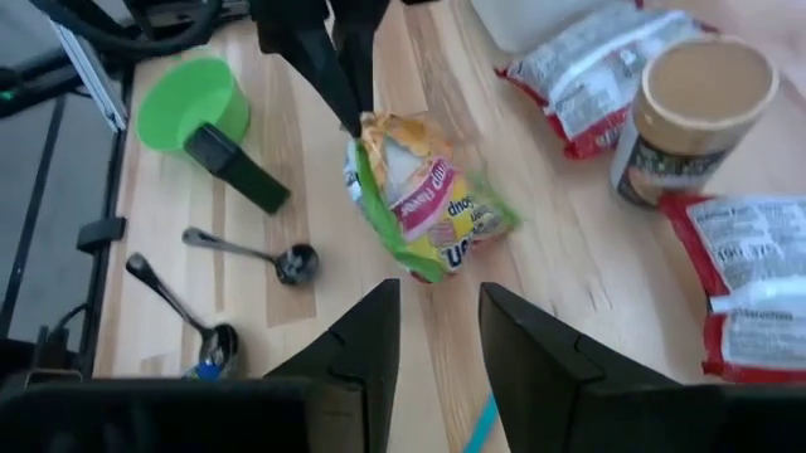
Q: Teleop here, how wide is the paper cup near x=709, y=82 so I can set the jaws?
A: Roughly 0.060 m
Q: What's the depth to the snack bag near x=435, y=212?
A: Roughly 0.222 m
